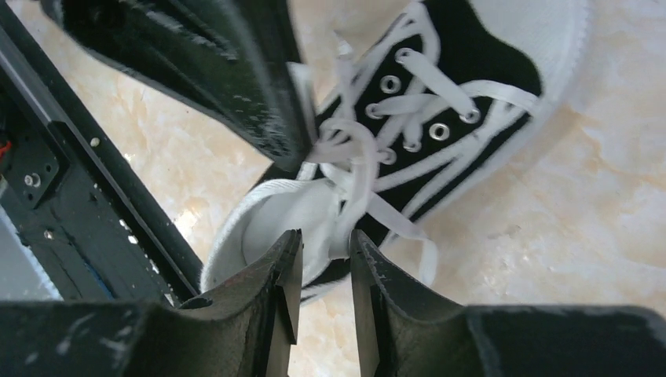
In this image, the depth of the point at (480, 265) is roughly 208 mm.
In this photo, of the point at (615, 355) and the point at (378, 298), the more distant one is the point at (378, 298).
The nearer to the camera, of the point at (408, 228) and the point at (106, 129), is the point at (408, 228).
